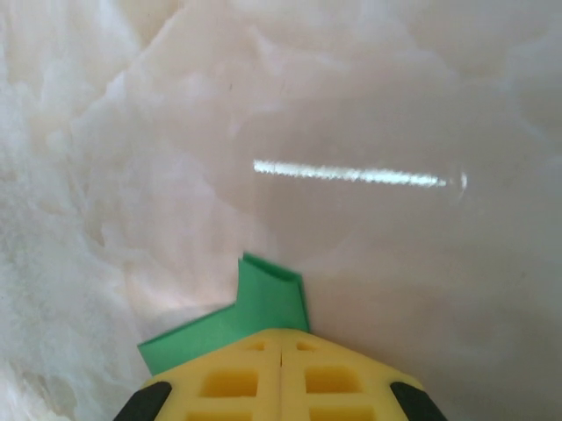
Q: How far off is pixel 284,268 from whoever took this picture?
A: 9.2 centimeters
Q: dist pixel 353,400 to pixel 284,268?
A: 3.9 centimeters
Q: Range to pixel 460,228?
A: 6.8 centimeters
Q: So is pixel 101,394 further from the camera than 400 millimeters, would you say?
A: Nope
